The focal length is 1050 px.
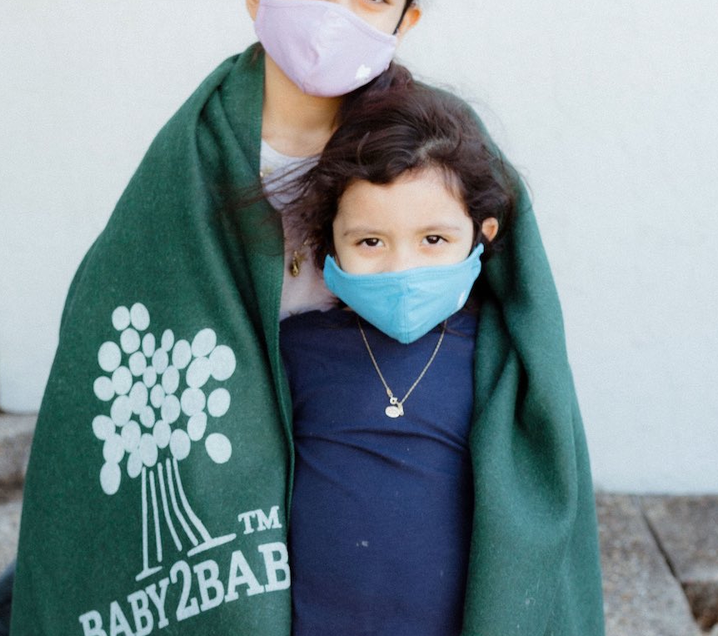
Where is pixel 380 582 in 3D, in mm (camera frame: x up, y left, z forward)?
(-311, -24, 1262)

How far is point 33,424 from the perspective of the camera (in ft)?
10.7

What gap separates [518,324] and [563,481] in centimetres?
20

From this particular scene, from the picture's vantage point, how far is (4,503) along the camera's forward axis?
10.0 ft

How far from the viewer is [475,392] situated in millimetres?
1358

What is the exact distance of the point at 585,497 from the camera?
4.69ft

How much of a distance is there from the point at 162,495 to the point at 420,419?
0.35 metres

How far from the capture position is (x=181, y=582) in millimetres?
1345

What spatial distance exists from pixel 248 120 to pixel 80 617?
711 mm

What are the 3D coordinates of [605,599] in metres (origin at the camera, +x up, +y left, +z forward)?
(-0.68, -0.60, 2.63)

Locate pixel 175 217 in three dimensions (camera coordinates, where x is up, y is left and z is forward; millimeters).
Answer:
(133, 245, 1391)

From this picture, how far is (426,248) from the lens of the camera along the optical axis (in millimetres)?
1315

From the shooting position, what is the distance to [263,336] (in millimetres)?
1373

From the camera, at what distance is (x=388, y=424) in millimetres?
1306

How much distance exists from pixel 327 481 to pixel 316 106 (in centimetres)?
54

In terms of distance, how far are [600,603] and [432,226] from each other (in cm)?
60

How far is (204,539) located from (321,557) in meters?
0.15

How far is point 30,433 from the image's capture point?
317cm
